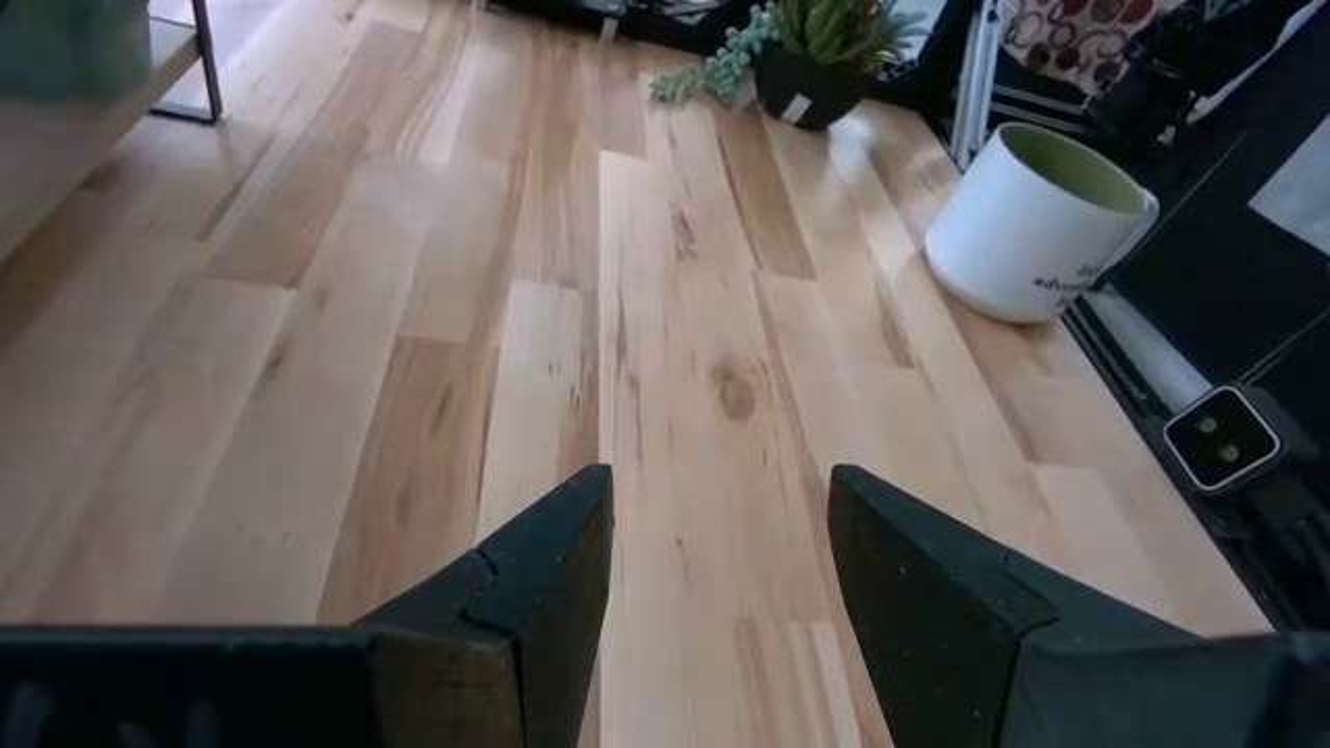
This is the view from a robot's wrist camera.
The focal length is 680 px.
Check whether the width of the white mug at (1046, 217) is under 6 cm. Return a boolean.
False
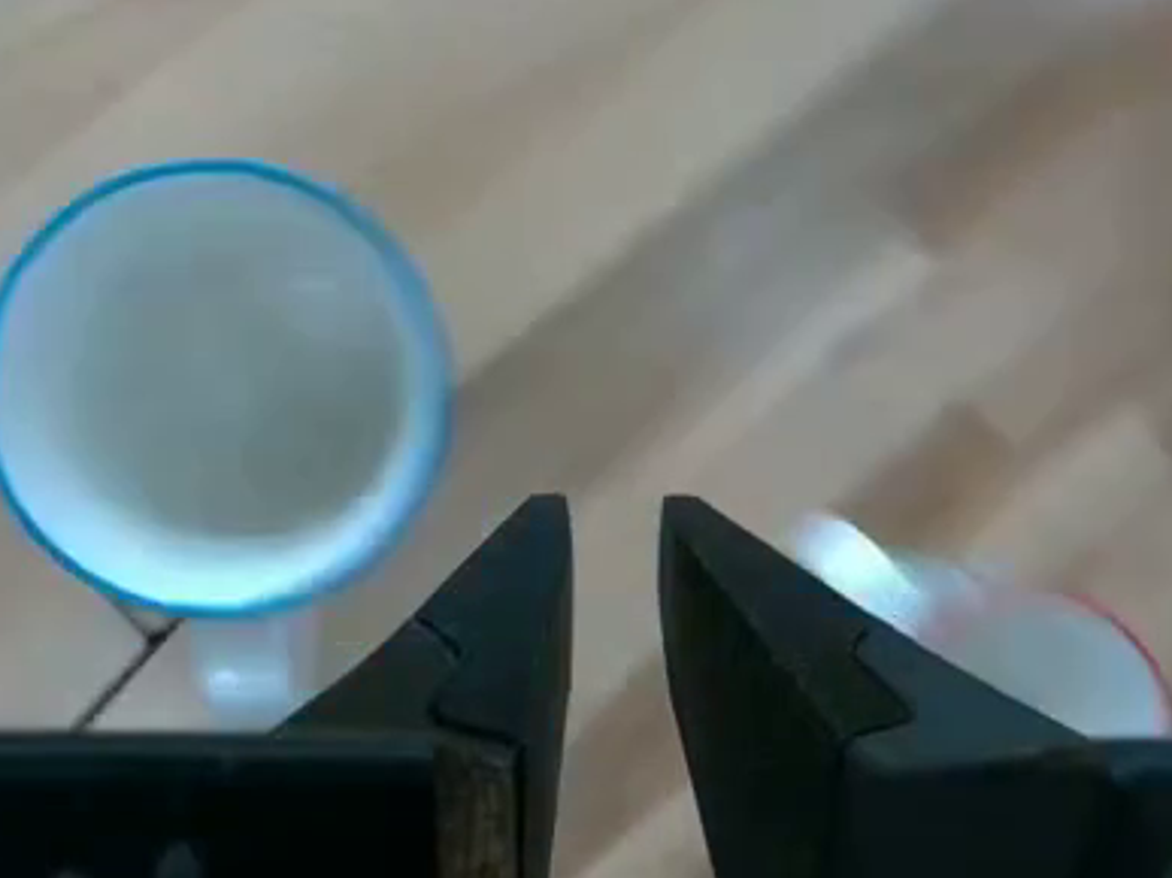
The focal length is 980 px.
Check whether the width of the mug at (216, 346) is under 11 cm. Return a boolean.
True
